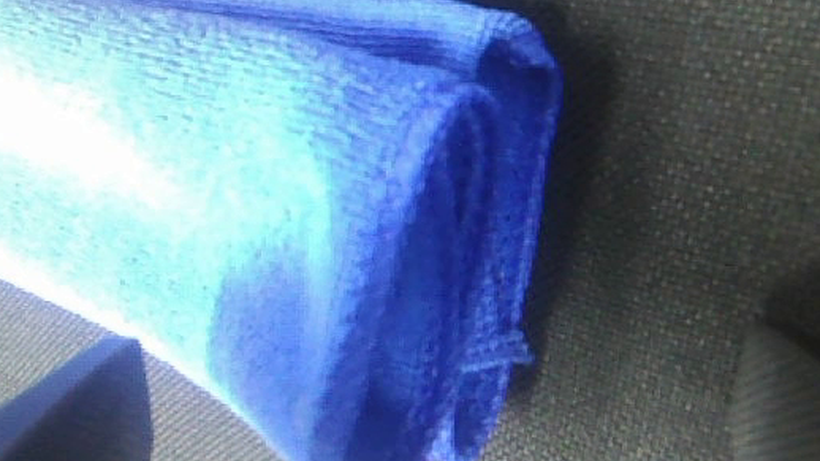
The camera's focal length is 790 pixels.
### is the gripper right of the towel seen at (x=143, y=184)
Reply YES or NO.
YES

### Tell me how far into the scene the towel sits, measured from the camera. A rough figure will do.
About 12 cm

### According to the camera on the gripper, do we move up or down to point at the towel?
Up

